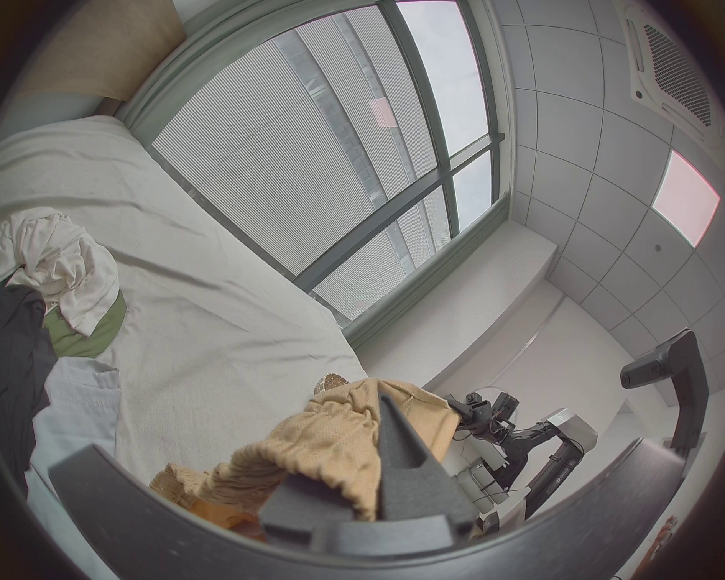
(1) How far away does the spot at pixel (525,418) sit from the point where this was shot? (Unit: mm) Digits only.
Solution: 1734
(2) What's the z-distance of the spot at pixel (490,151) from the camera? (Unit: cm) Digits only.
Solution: 166.0
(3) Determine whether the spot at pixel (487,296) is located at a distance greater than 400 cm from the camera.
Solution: No.
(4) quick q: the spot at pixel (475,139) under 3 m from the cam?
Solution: Yes.
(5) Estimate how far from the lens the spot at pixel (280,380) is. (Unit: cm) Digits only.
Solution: 53.9
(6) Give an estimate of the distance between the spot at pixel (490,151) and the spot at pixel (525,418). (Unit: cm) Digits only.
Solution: 315.1
